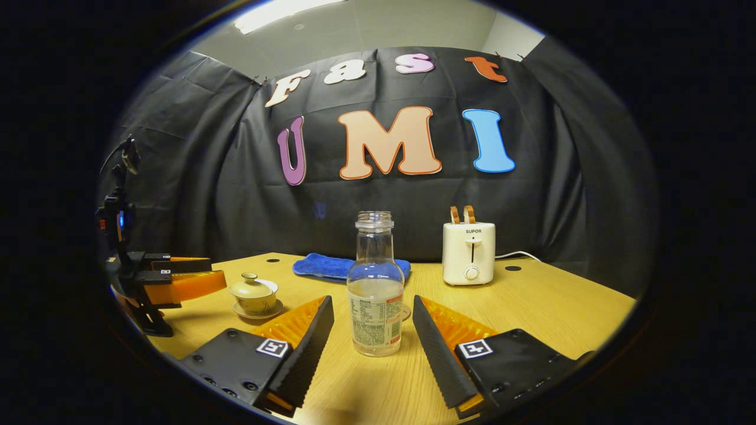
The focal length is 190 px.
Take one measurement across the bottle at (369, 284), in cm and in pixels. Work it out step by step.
Actual span ≈ 5.9 cm
Edges: (346, 286), (406, 281)
Span in pixels = √((406 − 346)² + (286 − 281)²) = 60 px
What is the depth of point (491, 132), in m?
0.555
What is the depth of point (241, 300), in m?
0.219
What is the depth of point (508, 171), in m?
0.550
